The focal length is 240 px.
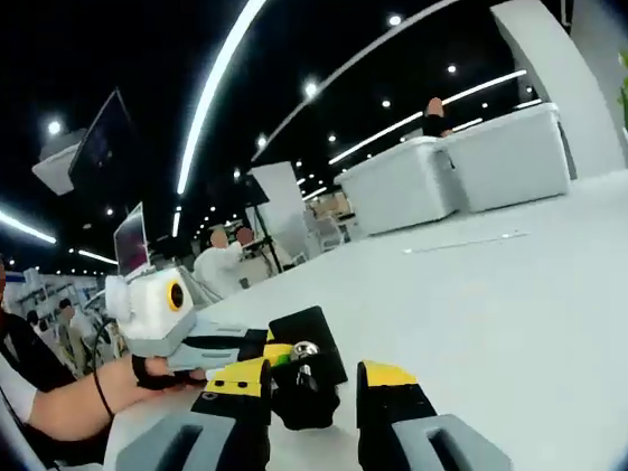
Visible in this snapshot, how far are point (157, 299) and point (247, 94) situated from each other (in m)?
3.31

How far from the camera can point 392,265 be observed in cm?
42.9

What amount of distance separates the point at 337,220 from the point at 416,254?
3141 millimetres

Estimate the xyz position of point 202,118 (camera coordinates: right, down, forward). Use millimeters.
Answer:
(-1355, -1447, 2392)

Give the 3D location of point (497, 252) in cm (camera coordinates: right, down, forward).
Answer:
(27.0, 2.1, 27.1)

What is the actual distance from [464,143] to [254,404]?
0.72 meters

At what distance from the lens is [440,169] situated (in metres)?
0.69

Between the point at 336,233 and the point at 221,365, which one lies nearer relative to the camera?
the point at 221,365

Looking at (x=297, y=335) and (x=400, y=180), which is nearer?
(x=297, y=335)

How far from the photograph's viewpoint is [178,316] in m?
0.17

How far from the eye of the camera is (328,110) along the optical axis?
12.420ft

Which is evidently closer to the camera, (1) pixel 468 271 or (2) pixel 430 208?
(1) pixel 468 271

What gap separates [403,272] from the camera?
36.8cm

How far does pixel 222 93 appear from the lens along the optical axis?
2475 millimetres

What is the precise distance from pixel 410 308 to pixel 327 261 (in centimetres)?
51.3

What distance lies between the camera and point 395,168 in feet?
2.40

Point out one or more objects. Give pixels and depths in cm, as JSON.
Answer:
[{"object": "fixture", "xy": [312, 333], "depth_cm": 19.7}, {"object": "knob", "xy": [306, 397], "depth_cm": 9.2}]

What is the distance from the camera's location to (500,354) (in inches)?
4.23
